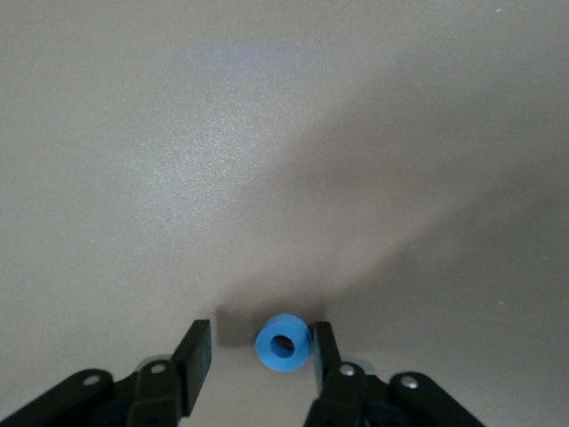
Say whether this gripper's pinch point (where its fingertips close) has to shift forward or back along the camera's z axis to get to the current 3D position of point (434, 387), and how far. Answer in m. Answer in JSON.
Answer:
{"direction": "back", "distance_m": 0.060}

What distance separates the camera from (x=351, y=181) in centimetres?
14.6

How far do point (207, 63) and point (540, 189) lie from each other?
14.7 centimetres

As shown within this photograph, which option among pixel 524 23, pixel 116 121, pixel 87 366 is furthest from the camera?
pixel 87 366

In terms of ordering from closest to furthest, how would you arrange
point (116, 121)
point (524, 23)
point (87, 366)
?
point (524, 23) → point (116, 121) → point (87, 366)

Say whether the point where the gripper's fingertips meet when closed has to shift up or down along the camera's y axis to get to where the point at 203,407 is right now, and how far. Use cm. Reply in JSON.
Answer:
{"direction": "down", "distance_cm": 3.8}

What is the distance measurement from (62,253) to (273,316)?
11.0cm

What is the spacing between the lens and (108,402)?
103 mm

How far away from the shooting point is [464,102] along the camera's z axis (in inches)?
5.33

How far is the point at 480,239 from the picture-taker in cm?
14.3

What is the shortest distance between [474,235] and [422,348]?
5.5 centimetres

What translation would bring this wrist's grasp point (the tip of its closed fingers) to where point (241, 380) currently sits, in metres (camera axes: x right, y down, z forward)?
(-0.011, 0.021, 0.004)

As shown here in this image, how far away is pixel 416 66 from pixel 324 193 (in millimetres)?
62

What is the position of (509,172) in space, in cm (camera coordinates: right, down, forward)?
(9.0, -1.7, 13.7)

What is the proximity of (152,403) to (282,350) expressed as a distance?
76mm

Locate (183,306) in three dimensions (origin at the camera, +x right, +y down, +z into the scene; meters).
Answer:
(-0.050, 0.044, 0.166)

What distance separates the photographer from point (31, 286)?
175 millimetres

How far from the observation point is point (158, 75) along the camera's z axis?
150mm

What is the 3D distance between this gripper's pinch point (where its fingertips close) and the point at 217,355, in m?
0.025

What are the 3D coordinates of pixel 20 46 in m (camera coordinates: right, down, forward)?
(-0.122, -0.077, 0.156)

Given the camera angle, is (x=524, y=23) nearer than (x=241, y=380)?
Yes

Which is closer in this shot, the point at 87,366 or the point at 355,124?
the point at 355,124

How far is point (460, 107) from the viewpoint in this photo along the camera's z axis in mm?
136

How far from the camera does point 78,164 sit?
0.161 meters

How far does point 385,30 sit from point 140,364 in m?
0.191

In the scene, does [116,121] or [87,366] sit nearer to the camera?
[116,121]

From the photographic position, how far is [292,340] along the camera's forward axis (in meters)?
0.152
